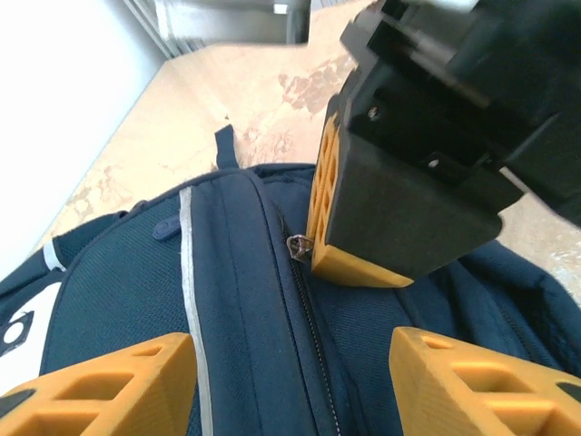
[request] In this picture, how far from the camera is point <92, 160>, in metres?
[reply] 0.570 metres.
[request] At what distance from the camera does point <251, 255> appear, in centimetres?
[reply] 16.0 centimetres.
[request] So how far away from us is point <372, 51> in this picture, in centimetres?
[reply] 9.4 centimetres.
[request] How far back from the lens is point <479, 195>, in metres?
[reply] 0.106 metres.
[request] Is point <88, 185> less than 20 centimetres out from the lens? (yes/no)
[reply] No.
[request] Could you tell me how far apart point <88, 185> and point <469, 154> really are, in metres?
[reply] 0.542 metres.
